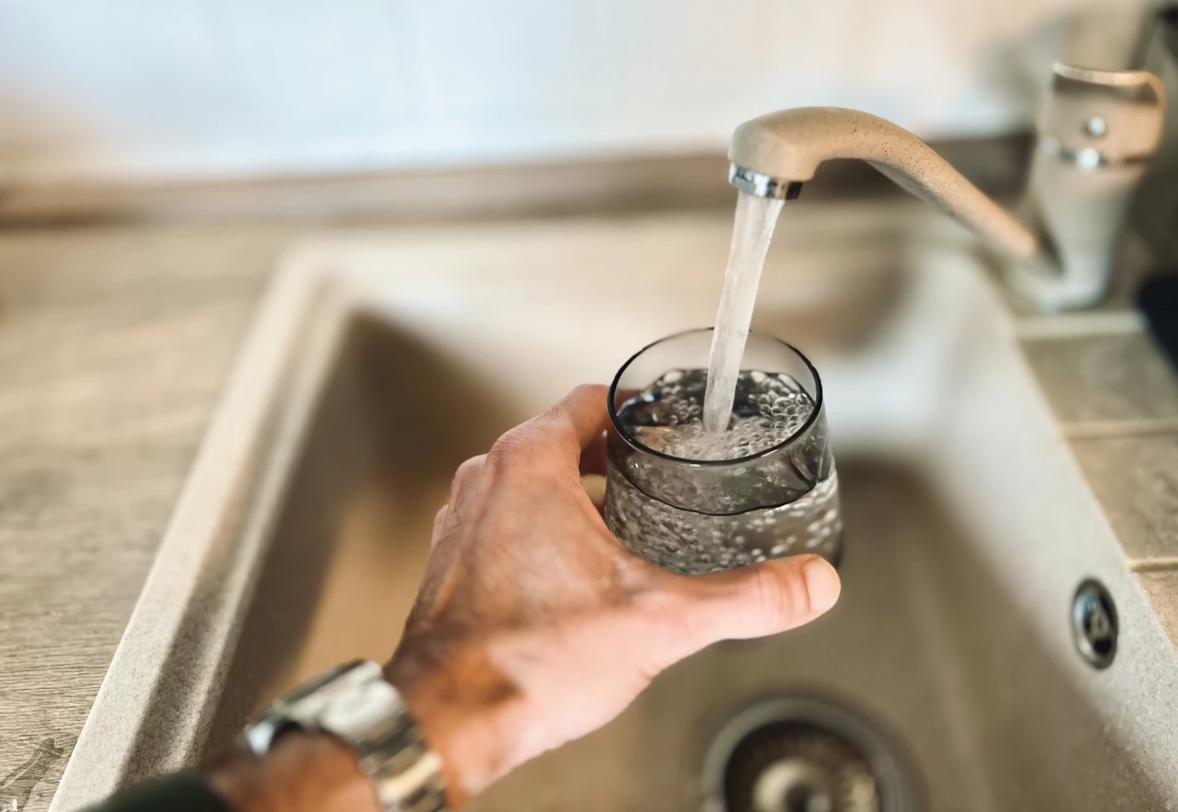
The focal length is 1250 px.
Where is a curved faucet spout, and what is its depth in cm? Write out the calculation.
Position in the image: (881, 147)
Endpoints: (738, 128), (1037, 237)
Size in pixels = √((1037 − 738)² + (237 − 128)²) = 318 px
Actual size ≈ 16.0 cm
Depth = focal length × actual size ÷ size in pixels = 1250 × 16.0 ÷ 318 = 62.9 cm
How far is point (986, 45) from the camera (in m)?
0.924
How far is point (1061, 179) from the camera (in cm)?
81.8
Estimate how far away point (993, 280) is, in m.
0.903
